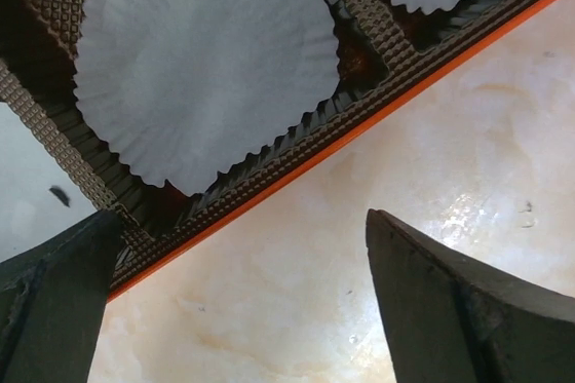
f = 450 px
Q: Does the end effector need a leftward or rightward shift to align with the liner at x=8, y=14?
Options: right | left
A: left
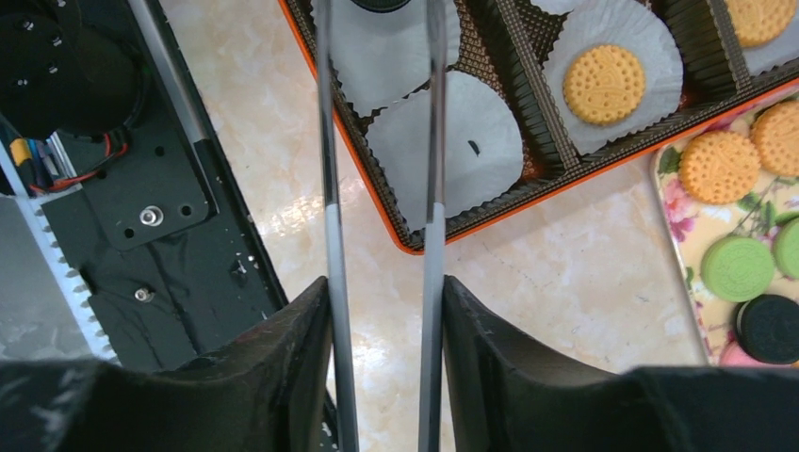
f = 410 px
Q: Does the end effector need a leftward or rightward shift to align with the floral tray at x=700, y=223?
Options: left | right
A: right
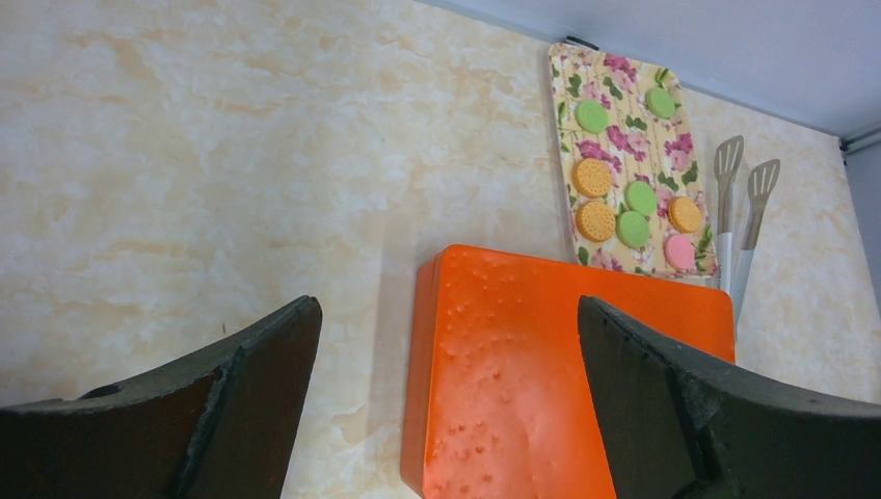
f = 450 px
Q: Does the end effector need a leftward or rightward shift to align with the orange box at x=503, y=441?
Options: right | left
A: right
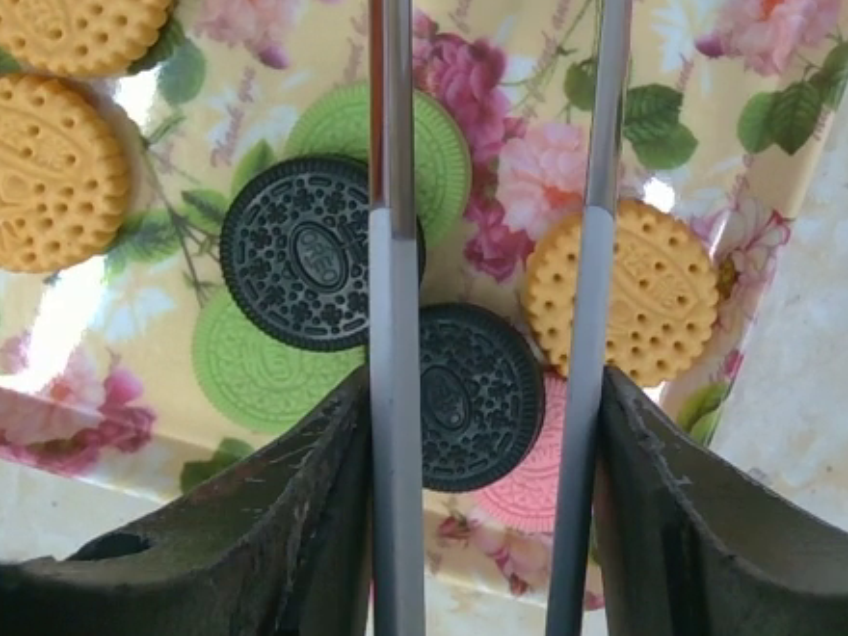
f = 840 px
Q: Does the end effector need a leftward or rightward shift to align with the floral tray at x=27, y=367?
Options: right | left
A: left
